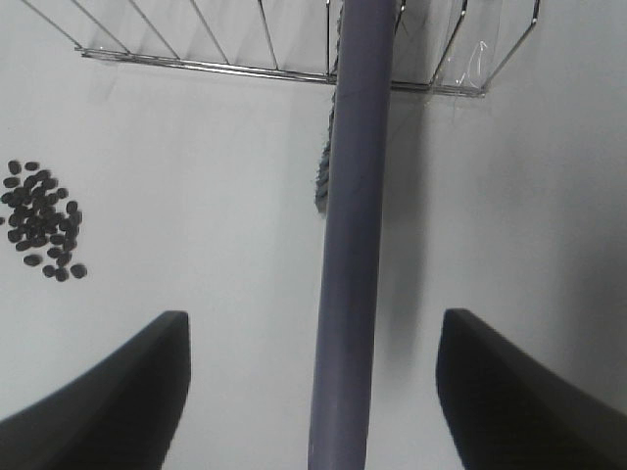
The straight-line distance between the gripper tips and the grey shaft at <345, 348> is 3.9 inches.
